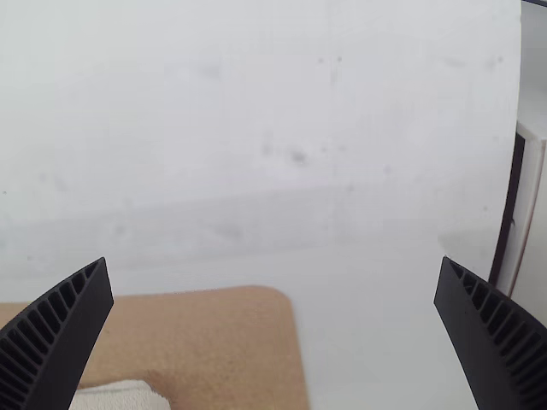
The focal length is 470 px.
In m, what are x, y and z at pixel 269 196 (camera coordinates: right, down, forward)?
(-0.016, -0.032, 0.776)

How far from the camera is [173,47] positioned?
0.636 meters

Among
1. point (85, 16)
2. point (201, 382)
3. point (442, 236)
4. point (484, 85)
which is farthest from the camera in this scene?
point (442, 236)

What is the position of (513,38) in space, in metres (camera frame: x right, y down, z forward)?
(0.405, -0.307, 0.665)

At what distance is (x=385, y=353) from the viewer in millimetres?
379

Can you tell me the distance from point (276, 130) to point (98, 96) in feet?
0.939

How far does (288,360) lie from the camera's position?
0.379 m

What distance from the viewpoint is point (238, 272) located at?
500mm

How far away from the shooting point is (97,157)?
710 millimetres

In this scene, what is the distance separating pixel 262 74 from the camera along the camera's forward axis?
0.673 m

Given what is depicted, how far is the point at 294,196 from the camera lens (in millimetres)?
780

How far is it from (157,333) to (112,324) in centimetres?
5.3

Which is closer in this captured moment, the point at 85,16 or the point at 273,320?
the point at 273,320

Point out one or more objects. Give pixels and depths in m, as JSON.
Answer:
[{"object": "towel", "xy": [122, 397], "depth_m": 0.346}]

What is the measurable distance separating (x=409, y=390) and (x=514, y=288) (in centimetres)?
74.7

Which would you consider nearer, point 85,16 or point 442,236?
point 85,16

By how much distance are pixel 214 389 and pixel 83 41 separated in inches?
21.18

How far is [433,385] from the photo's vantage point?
340 millimetres
